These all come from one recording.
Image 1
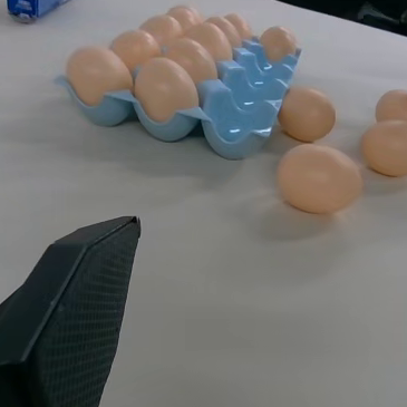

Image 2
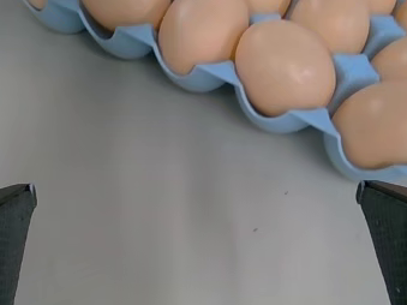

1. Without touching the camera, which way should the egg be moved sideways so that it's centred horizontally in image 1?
left
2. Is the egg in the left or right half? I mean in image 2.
right
